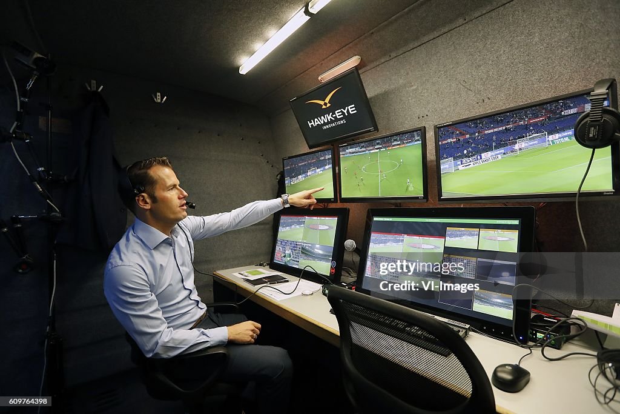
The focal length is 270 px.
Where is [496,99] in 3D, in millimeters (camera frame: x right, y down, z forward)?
(912, -523, 1312)

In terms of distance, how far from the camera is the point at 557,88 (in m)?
1.13

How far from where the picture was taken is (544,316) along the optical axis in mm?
1065

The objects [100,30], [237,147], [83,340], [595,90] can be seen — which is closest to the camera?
[595,90]

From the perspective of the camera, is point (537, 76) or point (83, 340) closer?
point (537, 76)

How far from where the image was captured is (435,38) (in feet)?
4.99

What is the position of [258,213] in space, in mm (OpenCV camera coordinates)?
(-364, 43, 1890)

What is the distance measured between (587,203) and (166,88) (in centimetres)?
286

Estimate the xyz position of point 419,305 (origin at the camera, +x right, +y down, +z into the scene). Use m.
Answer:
(0.49, 0.44, 1.21)

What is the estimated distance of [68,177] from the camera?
178 cm

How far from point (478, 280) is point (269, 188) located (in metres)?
2.12

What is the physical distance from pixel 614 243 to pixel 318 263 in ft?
4.41

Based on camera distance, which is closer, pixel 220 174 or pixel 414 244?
pixel 414 244

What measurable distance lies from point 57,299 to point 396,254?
7.49ft

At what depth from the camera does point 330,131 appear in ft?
6.28

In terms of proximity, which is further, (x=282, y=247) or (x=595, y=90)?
(x=282, y=247)

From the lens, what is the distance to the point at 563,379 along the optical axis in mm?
743

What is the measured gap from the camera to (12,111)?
69.6 inches

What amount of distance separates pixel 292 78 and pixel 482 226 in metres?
1.86

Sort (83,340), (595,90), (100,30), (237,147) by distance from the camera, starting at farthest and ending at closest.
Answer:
(237,147) → (83,340) → (100,30) → (595,90)

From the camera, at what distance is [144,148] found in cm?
220

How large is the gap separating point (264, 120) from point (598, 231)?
2610 millimetres

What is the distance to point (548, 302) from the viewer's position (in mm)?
1156
